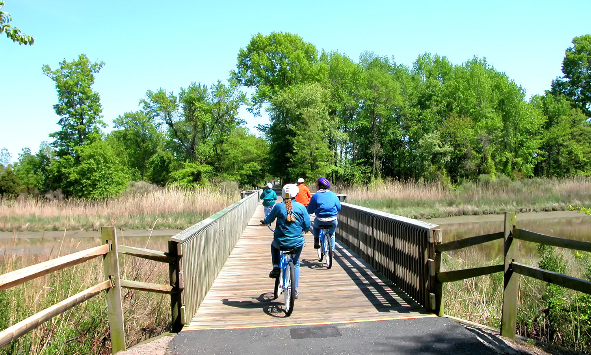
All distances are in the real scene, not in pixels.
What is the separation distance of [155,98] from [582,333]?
44.4 m

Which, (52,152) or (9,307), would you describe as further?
(52,152)

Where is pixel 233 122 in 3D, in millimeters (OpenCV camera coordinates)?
(-6243, -5565, 48156)

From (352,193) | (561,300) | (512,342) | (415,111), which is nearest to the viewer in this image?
(512,342)

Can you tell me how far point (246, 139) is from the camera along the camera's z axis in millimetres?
61812

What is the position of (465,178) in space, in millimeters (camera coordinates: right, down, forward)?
(16211, 94, 45250)

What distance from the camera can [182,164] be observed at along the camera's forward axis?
48969 millimetres

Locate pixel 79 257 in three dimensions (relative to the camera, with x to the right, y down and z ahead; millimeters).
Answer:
(-1951, 720, 4293)

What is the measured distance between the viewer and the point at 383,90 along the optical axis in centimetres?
4994

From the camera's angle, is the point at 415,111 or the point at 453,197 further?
the point at 415,111

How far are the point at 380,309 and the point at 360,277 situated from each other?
1887 millimetres

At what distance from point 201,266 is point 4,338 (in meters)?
3.72

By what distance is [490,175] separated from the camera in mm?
42438

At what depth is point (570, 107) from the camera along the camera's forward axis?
57.2 m

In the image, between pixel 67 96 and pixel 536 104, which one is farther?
pixel 536 104

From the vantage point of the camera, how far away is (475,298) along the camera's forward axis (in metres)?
7.76

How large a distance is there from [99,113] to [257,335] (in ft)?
158

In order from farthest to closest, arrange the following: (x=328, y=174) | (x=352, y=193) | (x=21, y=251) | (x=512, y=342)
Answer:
(x=328, y=174) > (x=352, y=193) > (x=21, y=251) > (x=512, y=342)

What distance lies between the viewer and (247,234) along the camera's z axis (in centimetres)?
1503

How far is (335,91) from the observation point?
172ft

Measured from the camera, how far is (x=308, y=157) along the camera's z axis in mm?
35781

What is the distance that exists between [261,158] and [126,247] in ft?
173

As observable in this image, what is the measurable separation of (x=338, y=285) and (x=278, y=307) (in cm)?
145
